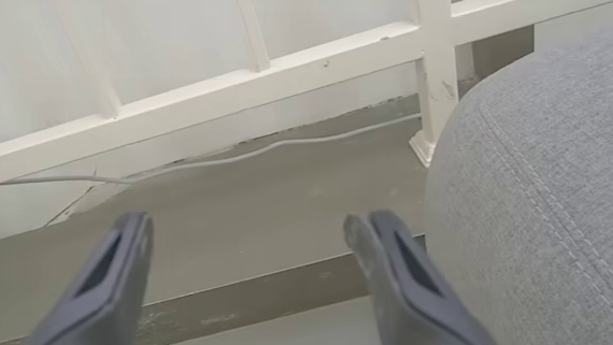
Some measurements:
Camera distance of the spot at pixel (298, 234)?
around 653 millimeters
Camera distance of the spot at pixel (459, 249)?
around 320 millimeters
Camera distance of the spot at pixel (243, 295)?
around 616 millimeters
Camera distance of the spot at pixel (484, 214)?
around 297 millimeters
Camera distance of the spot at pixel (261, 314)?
around 635 millimeters
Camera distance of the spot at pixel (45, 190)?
around 887 millimeters
